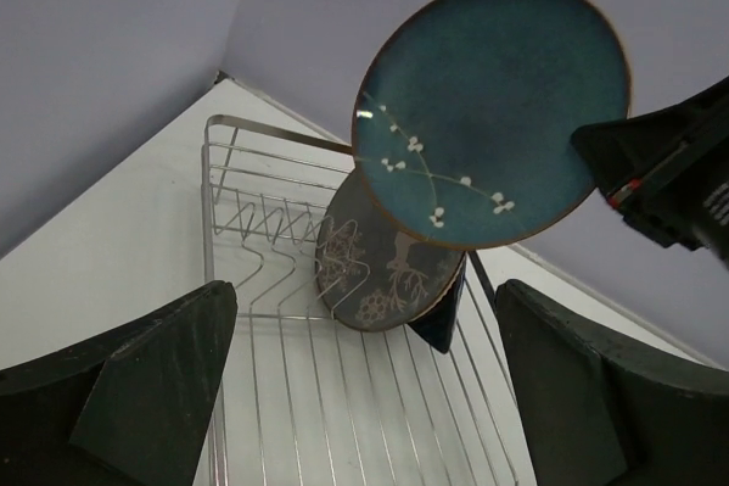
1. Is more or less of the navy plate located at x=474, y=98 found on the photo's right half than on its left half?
more
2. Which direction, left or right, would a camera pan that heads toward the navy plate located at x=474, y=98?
right
